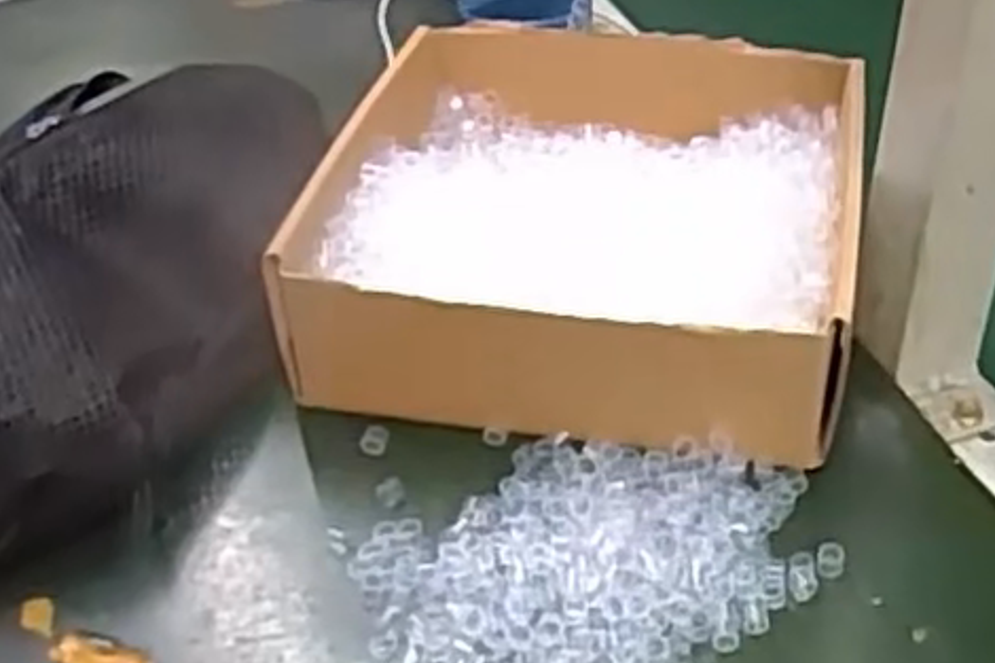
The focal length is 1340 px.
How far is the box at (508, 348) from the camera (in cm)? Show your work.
Edge pixels: (270, 247), (862, 247)
Physical size ≈ 25.1 cm
Apparent size = 862 − 270 = 592 px
Distance = focal length × physical size ÷ apparent size = 1340 × 25.1 ÷ 592 = 56.8 cm
